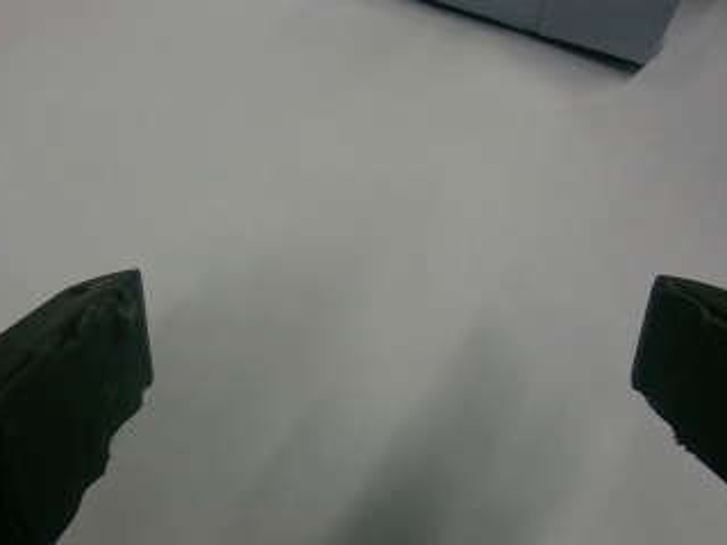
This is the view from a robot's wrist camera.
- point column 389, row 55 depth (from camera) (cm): 23.4
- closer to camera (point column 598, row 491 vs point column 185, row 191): point column 598, row 491
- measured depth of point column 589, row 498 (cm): 13.9
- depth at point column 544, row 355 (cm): 16.0
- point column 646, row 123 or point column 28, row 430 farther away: point column 646, row 123
